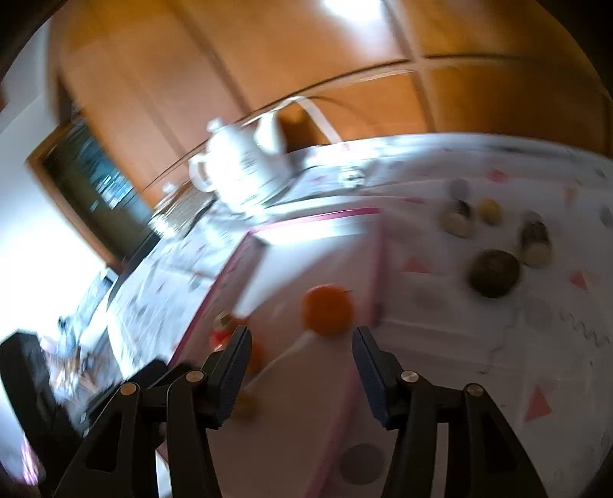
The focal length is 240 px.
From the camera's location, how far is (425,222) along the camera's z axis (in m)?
0.222

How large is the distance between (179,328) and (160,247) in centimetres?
45.3

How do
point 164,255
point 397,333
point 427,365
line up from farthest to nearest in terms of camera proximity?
point 164,255 > point 397,333 > point 427,365

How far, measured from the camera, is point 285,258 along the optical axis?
0.941 ft

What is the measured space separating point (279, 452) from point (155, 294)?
415mm

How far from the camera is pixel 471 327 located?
0.455 feet

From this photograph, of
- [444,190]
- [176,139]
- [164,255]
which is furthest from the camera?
[176,139]

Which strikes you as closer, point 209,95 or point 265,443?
point 265,443

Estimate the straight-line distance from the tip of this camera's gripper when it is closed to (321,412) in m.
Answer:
0.070

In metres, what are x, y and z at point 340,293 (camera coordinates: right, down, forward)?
(0.029, 0.020, 0.171)

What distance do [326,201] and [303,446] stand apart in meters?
0.281

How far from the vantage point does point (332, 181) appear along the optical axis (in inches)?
14.86

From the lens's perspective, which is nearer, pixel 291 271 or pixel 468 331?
pixel 468 331

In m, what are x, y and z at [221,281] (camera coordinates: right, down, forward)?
(-0.098, 0.019, 0.277)

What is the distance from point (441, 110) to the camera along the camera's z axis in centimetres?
27.3

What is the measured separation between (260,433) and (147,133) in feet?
3.357

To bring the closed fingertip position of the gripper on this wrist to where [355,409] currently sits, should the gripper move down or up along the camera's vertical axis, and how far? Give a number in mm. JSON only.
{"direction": "down", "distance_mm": 62}

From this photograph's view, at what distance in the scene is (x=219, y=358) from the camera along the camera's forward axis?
88 millimetres

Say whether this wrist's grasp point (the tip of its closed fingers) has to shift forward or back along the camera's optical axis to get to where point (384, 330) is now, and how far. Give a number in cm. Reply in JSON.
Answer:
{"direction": "forward", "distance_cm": 4.2}

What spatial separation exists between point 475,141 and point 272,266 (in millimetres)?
370

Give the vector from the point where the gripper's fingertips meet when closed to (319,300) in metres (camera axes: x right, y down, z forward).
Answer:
(0.012, -0.012, 0.042)

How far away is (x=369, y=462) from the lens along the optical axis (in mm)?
108

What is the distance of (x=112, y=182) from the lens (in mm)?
2784

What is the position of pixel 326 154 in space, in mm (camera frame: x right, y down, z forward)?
(49, -215, 415)

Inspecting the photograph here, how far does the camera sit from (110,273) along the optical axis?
1858mm

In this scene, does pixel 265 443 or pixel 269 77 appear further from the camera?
pixel 269 77

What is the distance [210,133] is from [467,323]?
0.712 m
